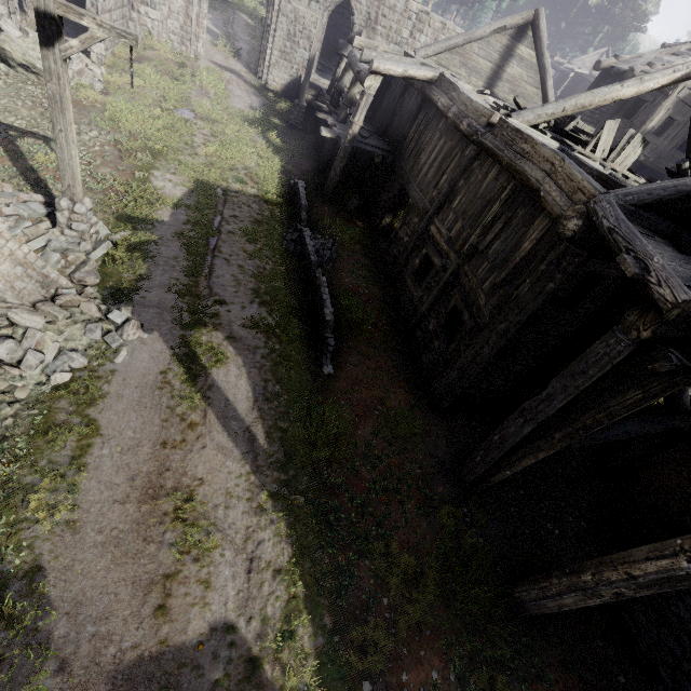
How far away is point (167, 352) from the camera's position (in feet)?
24.5

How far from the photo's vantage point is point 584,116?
69.8 ft

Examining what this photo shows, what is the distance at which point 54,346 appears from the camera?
6.52m

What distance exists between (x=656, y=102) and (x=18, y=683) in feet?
97.0

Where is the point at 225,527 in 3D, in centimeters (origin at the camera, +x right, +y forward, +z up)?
(-203, 582, -306)

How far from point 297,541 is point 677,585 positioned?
5.63 metres

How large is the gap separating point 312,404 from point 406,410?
268 cm

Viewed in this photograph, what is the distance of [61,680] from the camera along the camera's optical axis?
4145mm

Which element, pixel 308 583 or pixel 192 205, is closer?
pixel 308 583

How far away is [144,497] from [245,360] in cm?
337

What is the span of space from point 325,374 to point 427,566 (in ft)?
15.0

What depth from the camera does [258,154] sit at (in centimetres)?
1495

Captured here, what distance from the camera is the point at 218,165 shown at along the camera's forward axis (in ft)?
43.1

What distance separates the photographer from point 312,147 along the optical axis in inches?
702

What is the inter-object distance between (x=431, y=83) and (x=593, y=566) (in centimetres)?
1465

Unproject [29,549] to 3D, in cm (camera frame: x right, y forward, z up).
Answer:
(-441, 482, -284)

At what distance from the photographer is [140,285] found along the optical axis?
8.20m

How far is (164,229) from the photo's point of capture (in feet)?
32.4

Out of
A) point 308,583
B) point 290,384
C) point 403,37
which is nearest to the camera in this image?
point 308,583

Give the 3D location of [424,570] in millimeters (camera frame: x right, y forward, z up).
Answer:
(1514, 6590, -4294)

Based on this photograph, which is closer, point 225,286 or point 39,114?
point 225,286

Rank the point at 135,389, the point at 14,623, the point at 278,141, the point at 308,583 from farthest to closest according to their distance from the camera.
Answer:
the point at 278,141 > the point at 135,389 > the point at 308,583 > the point at 14,623

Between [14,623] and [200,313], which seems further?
[200,313]
